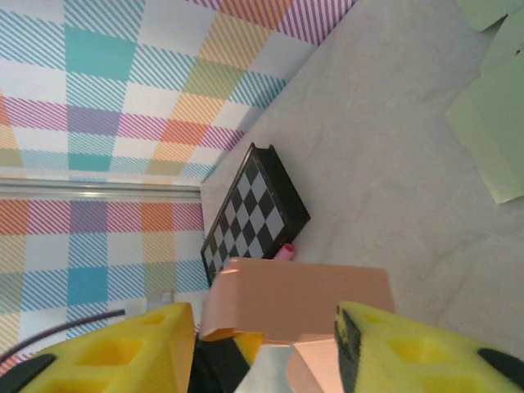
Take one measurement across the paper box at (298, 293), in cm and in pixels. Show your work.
True size: about 4.4 cm
Endpoints: (295, 341), (300, 262)
Apparent size = sqrt((300 - 295)^2 + (341 - 262)^2) = 79 px
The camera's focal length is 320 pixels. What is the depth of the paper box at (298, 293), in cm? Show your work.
Depth = focal length * true size / apparent size = 320 * 4.4 / 79 = 17.8 cm
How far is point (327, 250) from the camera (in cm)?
46.9
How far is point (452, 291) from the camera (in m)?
0.310
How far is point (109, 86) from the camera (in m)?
0.525
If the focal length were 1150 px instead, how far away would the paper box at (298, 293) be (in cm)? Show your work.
Depth = focal length * true size / apparent size = 1150 * 4.4 / 79 = 64.1 cm
